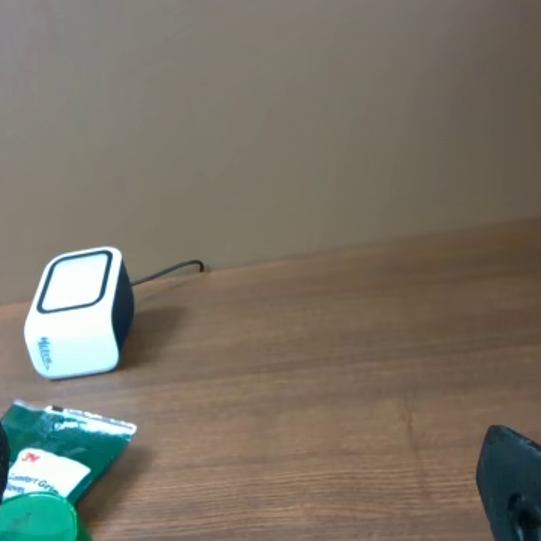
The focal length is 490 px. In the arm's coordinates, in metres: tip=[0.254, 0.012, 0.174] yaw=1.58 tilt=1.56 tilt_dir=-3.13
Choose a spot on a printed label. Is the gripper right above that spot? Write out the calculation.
Printed label: pixel (45, 472)
Going straight down, the gripper lands: below the image
Offset right in the image ≈ -0.166 m
Offset up in the image ≈ 0.166 m
Image right, in the arm's axes = (cos(yaw), sin(yaw)) = (cos(1.58), sin(1.58)) = (-0.009, 1.000)
Image up, in the arm's axes = (-sin(yaw), cos(yaw)) = (-1.000, -0.009)
Move = offset right × image right + offset up × image up = -0.166 × (-0.009, 1.000) + 0.166 × (-1.000, -0.009) = (-0.165, -0.167) m
Goal = tip + move = (0.254, 0.012) + (-0.165, -0.167) = (0.089, -0.155) m
Length of the move = √((-0.165)² + (-0.167)²) = 0.235 m
Lined up (within 0.02 m)? 0.235 ≥ 0.02, so no
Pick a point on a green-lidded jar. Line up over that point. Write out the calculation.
Green-lidded jar: pixel (35, 516)
Going straight down, the gripper lands: below the image
Offset right in the image ≈ -0.121 m
Offset up in the image ≈ 0.086 m
Image right, in the arm's axes = (cos(yaw), sin(yaw)) = (cos(1.58), sin(1.58)) = (-0.009, 1.000)
Image up, in the arm's axes = (-sin(yaw), cos(yaw)) = (-1.000, -0.009)
Move = offset right × image right + offset up × image up = -0.121 × (-0.009, 1.000) + 0.086 × (-1.000, -0.009) = (-0.085, -0.122) m
Goal = tip + move = (0.254, 0.012) + (-0.085, -0.122) = (0.169, -0.110) m
Length of the move = √((-0.085)² + (-0.122)²) = 0.149 m
Lined up before the move (within 0.02 m)? 0.149 ≥ 0.02, so no
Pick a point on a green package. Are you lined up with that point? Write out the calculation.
Green package: pixel (69, 442)
Going straight down, the gripper lands: below the image
Offset right in the image ≈ -0.162 m
Offset up in the image ≈ 0.198 m
Image right, in the arm's axes = (cos(yaw), sin(yaw)) = (cos(1.58), sin(1.58)) = (-0.009, 1.000)
Image up, in the arm's axes = (-sin(yaw), cos(yaw)) = (-1.000, -0.009)
Move = offset right × image right + offset up × image up = -0.162 × (-0.009, 1.000) + 0.198 × (-1.000, -0.009) = (-0.197, -0.164) m
Goal = tip + move = (0.254, 0.012) + (-0.197, -0.164) = (0.057, -0.152) m
Length of the move = √((-0.197)² + (-0.164)²) = 0.256 m
Lined up (within 0.02 m)? 0.256 ≥ 0.02, so no
